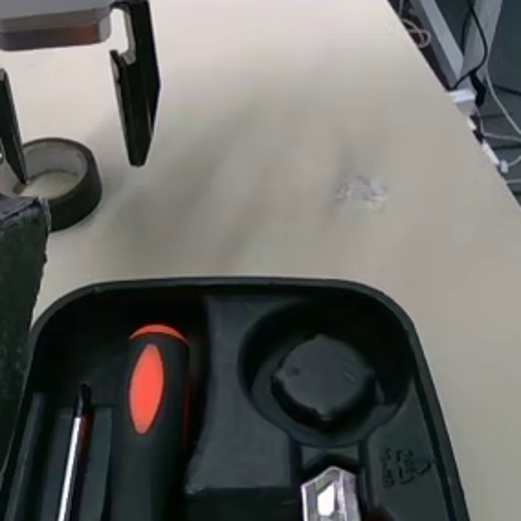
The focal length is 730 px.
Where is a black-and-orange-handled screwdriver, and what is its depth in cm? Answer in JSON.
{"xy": [147, 455], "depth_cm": 22.8}
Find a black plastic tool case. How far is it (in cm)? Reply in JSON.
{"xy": [310, 380], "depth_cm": 26.0}
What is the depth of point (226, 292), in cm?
27.0
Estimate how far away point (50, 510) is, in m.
0.232
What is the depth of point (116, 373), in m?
0.267
